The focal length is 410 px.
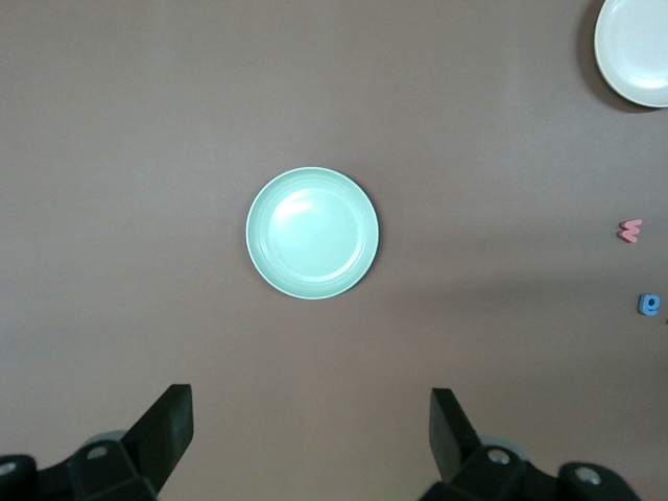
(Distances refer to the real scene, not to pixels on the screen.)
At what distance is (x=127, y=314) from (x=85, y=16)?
0.463 meters

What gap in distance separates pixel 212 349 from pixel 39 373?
0.302 meters

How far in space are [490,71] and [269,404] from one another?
0.627 metres

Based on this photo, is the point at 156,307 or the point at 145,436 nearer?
the point at 145,436

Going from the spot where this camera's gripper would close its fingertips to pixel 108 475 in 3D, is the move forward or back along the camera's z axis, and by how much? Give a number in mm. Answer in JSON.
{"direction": "back", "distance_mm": 69}

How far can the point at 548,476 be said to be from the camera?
0.347ft

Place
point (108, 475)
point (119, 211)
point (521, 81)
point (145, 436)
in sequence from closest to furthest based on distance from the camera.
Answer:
point (108, 475)
point (145, 436)
point (521, 81)
point (119, 211)

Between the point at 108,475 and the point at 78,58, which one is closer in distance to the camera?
the point at 108,475

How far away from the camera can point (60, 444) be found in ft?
2.273

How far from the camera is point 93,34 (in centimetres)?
60.7

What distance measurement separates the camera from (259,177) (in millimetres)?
626

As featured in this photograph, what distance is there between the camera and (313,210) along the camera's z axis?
62.5 cm

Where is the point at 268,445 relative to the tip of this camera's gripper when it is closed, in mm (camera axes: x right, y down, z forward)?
(-106, 260, 517)

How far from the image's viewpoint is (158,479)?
0.120 m

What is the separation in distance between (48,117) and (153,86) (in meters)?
0.175

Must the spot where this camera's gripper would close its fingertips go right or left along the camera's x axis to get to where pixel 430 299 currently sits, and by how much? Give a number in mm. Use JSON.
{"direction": "right", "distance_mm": 158}

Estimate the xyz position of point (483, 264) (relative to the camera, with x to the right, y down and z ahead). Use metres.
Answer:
(0.229, 0.015, 0.633)

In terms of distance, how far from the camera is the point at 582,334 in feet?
2.107

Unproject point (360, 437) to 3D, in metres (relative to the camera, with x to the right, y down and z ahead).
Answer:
(0.039, 0.306, 0.675)

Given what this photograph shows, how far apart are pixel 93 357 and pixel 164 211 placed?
10.94 inches

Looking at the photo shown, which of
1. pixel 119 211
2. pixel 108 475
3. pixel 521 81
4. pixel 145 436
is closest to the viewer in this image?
pixel 108 475

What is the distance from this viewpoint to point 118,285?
2.147 feet

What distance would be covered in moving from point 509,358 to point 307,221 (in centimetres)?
39.2

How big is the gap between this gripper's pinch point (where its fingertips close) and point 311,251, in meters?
0.474

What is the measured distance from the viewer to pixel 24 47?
2.010ft

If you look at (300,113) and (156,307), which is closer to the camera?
(300,113)

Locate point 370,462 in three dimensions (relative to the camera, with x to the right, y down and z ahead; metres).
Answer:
(0.055, 0.352, 0.680)
